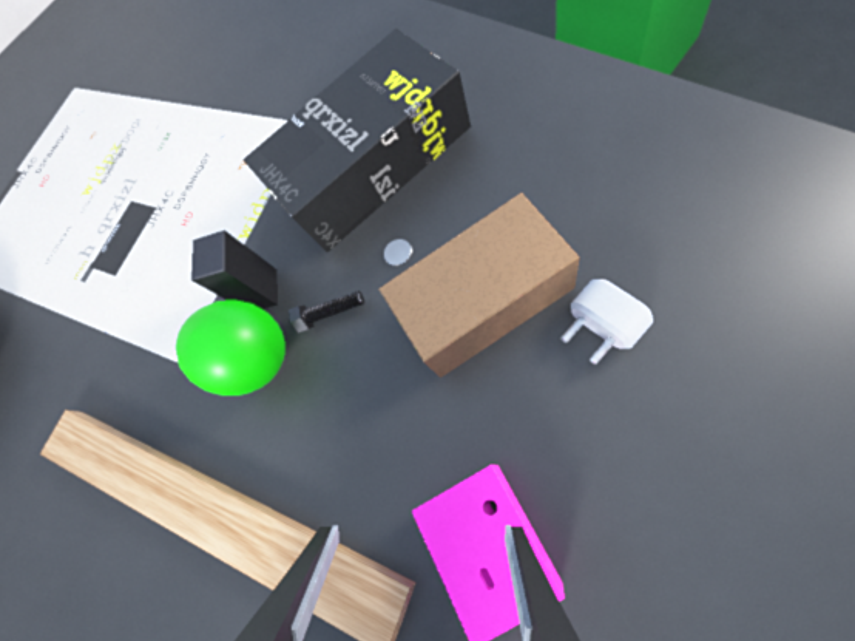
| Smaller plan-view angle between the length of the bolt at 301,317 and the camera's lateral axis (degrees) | 14 |
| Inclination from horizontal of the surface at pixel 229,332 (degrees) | 36 |
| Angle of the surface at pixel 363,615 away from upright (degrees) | 90 |
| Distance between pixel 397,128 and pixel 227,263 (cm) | 13.1 |
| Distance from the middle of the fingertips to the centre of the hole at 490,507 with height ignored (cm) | 2.3 |
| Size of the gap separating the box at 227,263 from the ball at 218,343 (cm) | 1.0 |
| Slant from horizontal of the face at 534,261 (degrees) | 0 |
